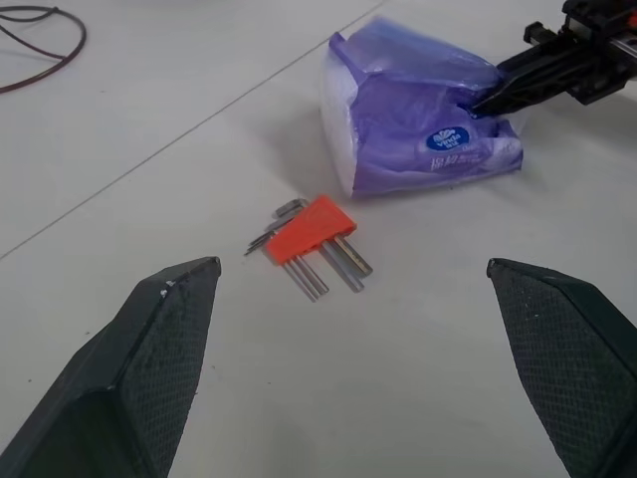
### What is the distance between the point at (323, 173) and the point at (201, 281), measured point to point, in cm?
17.5

### Please estimate how far the point at (572, 449) lies from the point at (28, 52). [cm]
45.4

### Is the point at (572, 449) more distant from the camera than 4 centimeters? (yes/no)
yes

### Which is closer: the point at (28, 52), the point at (481, 101)?
point at (481, 101)

### Could you check which is nearer to the camera, the point at (584, 21) or the point at (201, 281)?
point at (201, 281)

### How far is the point at (341, 129) from where the picture was taken, in cm?
23.1

### depth from camera for the point at (323, 173)
[cm]
25.1

